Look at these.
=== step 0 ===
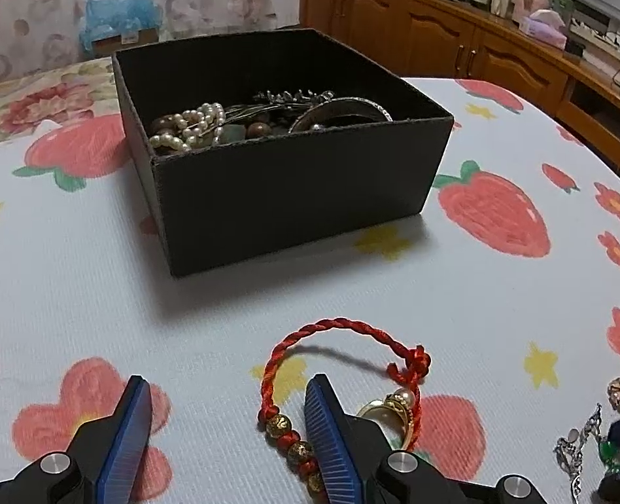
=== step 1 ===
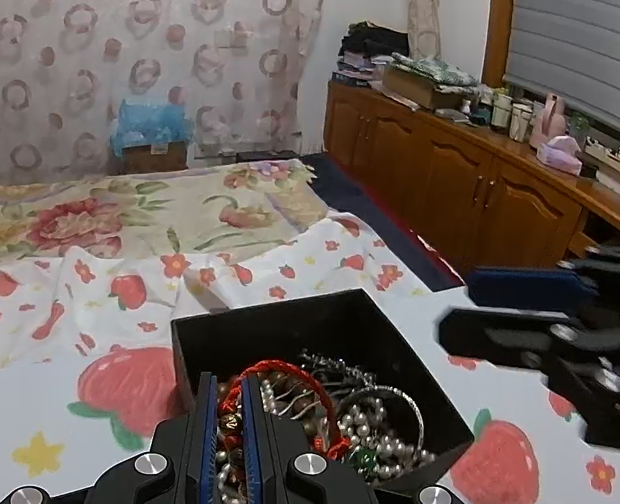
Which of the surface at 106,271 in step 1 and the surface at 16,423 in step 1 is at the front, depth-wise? surface at 16,423 in step 1
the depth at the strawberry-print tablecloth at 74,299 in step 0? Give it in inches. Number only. 5.4
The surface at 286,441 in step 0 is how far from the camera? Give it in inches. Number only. 4.4
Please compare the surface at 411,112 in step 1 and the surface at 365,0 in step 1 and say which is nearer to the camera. surface at 411,112 in step 1
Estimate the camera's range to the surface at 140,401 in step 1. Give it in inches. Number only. 8.9
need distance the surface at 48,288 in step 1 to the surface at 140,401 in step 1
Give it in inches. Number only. 23.0
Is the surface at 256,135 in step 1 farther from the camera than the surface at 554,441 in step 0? Yes
